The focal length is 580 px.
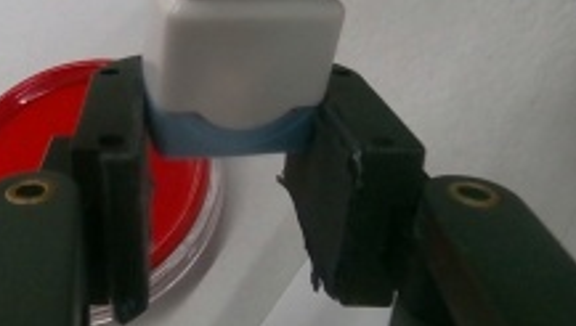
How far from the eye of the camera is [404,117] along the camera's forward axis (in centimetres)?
17.3

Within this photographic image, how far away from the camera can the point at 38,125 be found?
0.160 meters

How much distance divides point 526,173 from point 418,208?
0.088m

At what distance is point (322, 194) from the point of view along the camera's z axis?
0.095 meters

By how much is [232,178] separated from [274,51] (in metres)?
0.083

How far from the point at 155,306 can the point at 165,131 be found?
0.069m

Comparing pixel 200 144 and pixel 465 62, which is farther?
pixel 465 62

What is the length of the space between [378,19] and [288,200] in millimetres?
71

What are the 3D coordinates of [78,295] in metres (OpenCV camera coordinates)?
(-0.023, 0.014, 0.059)

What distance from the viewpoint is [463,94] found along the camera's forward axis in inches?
6.93

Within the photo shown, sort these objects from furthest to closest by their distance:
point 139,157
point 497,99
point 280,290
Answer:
point 497,99, point 280,290, point 139,157

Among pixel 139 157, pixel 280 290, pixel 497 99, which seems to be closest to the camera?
pixel 139 157

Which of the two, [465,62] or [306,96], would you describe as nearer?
[306,96]

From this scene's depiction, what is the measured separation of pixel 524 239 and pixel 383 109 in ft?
0.096

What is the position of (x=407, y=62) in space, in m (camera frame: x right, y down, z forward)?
(0.035, -0.030, 0.183)

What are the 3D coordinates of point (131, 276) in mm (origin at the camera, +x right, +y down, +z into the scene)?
(-23, 17, 83)

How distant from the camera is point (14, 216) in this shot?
67mm

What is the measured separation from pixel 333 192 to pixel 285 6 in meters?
0.029

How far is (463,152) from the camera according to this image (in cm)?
16.6

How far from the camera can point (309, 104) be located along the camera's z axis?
9.3cm

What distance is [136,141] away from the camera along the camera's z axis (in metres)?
0.082

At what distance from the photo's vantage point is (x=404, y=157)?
0.083m

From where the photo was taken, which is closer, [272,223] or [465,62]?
[272,223]
